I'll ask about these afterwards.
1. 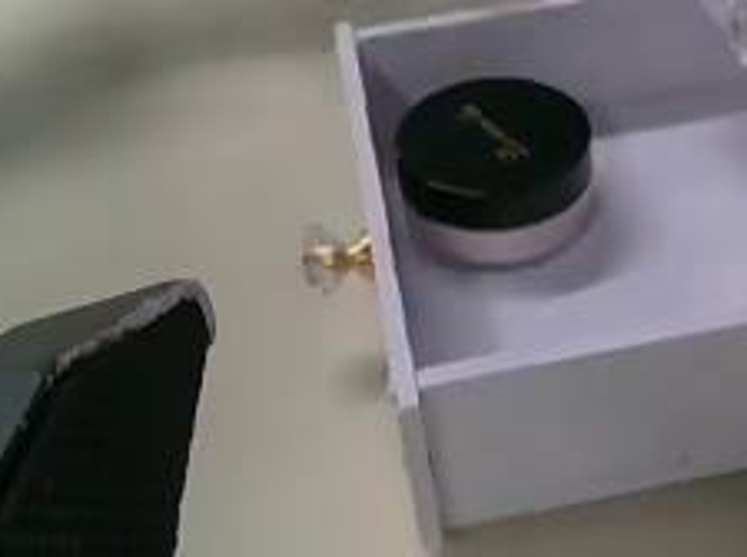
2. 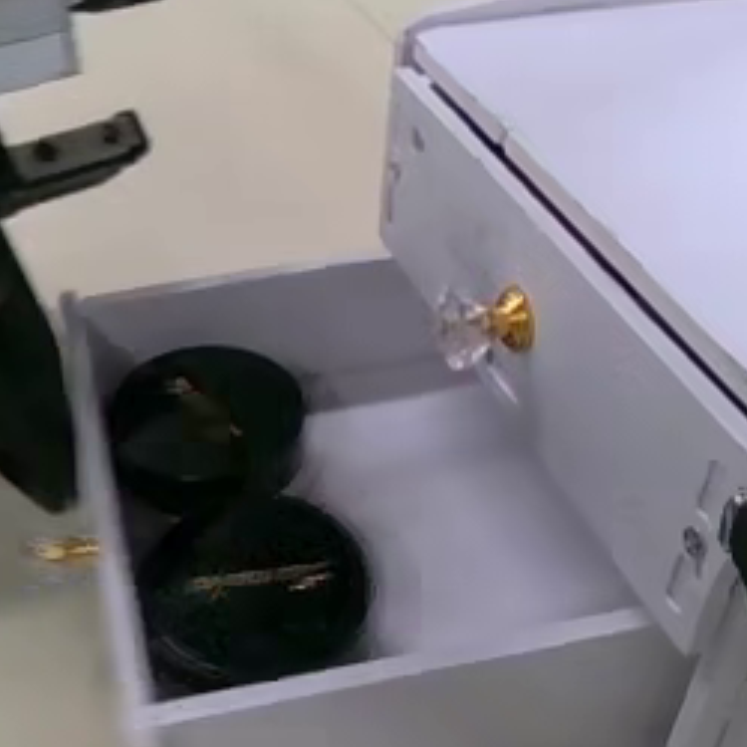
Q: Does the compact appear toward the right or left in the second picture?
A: Left
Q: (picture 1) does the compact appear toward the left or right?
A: Right
